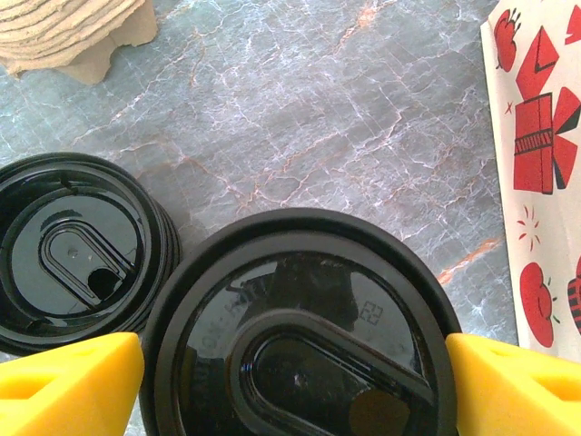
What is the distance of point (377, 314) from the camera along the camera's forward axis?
0.296 feet

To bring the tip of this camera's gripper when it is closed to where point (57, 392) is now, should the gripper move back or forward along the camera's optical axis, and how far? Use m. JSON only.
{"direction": "back", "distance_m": 0.031}

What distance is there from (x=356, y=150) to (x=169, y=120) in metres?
0.122

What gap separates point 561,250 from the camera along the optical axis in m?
0.159

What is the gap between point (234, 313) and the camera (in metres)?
0.090

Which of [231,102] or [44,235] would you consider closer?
[44,235]

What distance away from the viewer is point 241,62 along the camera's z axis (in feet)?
0.776

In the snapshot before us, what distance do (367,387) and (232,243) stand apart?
5.0 cm

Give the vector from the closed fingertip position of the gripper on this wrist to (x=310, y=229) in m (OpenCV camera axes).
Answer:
(0.006, -0.032, 0.007)

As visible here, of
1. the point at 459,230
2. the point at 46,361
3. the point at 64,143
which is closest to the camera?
the point at 46,361

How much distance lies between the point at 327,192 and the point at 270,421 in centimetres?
15.1

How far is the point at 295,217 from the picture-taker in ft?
0.327

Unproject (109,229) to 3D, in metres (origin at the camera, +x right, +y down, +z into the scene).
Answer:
(-0.087, 0.005, 0.175)

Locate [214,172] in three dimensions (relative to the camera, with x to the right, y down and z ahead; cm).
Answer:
(-4.4, -2.9, 22.3)

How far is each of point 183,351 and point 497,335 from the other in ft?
0.598

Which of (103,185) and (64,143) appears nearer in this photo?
(103,185)

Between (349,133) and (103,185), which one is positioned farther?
(349,133)

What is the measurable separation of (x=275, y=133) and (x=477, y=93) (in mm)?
132

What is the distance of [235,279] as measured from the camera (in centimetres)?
9.2

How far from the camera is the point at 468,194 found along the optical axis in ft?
0.700

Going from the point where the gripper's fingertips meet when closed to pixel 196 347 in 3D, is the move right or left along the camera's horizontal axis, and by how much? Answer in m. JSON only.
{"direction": "left", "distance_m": 0.024}

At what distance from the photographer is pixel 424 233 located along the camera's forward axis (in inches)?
8.27

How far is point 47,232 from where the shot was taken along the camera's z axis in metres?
0.171

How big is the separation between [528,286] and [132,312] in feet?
0.653

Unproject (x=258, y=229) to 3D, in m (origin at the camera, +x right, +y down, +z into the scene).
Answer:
(-0.008, 0.003, 0.099)

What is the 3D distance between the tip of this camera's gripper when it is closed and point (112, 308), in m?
0.107

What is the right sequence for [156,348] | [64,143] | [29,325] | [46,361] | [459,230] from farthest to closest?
1. [64,143]
2. [459,230]
3. [29,325]
4. [156,348]
5. [46,361]
